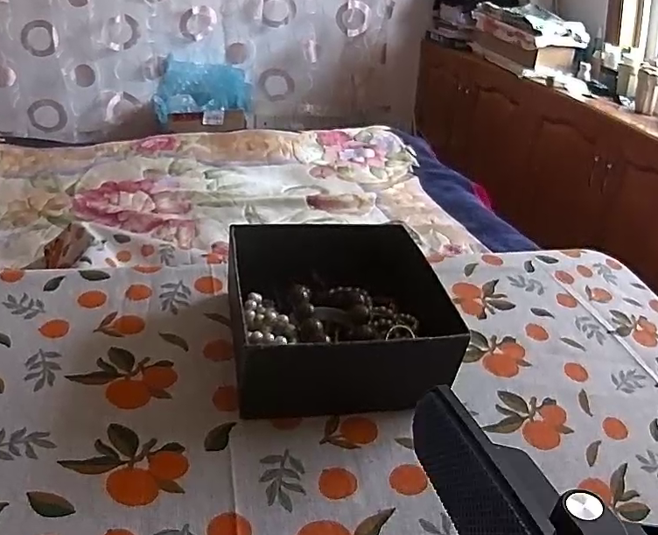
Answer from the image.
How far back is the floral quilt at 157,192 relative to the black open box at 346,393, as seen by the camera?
35.1 inches behind.
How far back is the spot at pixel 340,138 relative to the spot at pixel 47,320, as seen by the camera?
47.9 inches behind.
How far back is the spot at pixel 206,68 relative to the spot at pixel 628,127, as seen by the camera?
25.9 inches behind.
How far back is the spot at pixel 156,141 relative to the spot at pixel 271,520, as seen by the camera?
44.5 inches behind.
